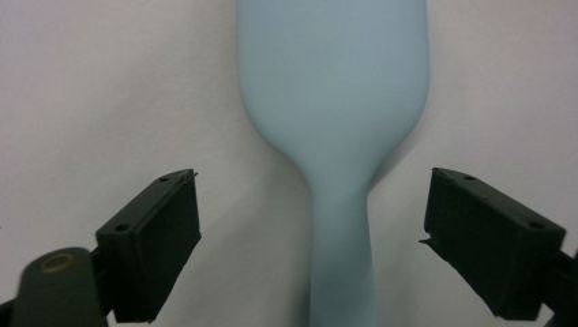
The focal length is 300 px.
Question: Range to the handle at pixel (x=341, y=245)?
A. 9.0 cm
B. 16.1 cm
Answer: A

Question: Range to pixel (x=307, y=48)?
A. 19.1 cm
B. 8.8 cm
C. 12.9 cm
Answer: B

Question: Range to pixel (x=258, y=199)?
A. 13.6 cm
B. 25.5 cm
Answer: A

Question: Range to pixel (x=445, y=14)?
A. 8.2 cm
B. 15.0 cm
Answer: B

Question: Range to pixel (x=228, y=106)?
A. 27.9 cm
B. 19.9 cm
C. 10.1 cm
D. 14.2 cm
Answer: D

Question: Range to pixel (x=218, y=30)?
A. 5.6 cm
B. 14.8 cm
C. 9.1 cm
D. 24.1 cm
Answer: B

